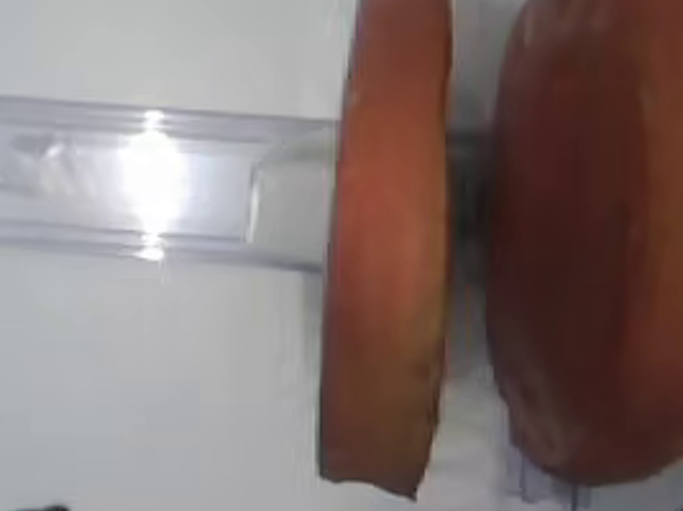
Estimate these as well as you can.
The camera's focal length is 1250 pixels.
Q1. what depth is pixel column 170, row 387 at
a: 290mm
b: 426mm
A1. a

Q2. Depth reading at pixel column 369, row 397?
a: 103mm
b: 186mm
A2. b

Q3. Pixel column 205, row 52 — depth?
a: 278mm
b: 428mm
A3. a

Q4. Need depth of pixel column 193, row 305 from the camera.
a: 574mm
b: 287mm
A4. b

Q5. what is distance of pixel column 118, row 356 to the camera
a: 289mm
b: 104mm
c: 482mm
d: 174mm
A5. a

